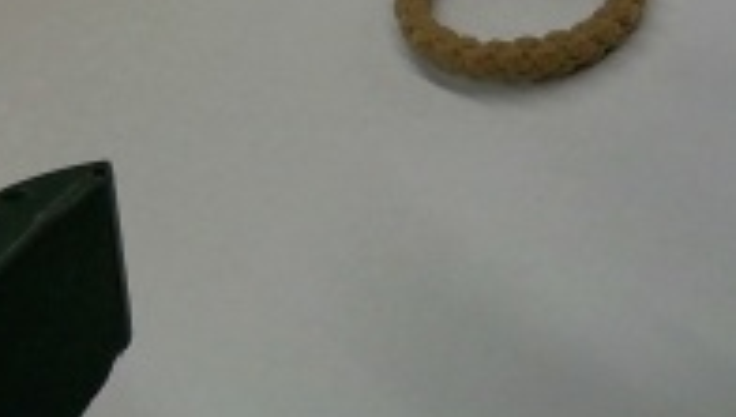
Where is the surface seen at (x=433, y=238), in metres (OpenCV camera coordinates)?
(0.013, 0.005, 0.155)

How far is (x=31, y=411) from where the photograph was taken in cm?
7.7

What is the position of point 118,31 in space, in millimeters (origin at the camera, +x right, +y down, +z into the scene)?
(-63, -46, 212)

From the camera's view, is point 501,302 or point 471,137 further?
point 471,137

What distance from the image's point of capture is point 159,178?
18.0 cm

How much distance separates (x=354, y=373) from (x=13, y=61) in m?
0.131

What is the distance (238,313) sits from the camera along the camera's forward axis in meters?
0.156

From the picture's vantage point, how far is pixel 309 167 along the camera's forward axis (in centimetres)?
17.2

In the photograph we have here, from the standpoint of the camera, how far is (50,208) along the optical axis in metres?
0.080

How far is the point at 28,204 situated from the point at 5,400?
0.061 feet

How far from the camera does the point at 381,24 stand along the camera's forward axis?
0.192 metres

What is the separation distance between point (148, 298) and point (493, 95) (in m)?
0.080

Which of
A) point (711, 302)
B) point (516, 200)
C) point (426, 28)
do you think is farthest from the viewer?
point (426, 28)

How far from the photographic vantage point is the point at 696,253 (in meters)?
0.140

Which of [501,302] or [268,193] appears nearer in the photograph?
[501,302]

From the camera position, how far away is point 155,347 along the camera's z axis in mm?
156

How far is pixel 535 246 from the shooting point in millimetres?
149

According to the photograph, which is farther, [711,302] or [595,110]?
[595,110]

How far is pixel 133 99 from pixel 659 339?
129mm

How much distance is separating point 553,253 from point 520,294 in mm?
10

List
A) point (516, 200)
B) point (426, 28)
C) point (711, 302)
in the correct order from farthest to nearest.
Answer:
point (426, 28) > point (516, 200) > point (711, 302)

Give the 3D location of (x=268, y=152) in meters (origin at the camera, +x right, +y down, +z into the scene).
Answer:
(-0.021, -0.012, 0.177)

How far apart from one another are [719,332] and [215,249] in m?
0.094
